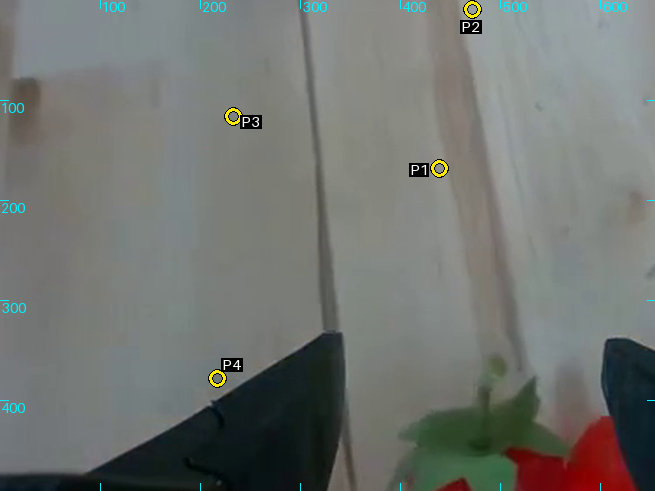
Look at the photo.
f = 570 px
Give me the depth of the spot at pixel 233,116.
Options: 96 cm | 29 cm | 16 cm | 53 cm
16 cm
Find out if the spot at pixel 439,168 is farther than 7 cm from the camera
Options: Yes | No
Yes
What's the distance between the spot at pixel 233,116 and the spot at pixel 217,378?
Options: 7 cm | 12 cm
7 cm
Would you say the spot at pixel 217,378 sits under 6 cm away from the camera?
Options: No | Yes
No
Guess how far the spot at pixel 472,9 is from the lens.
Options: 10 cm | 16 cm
16 cm
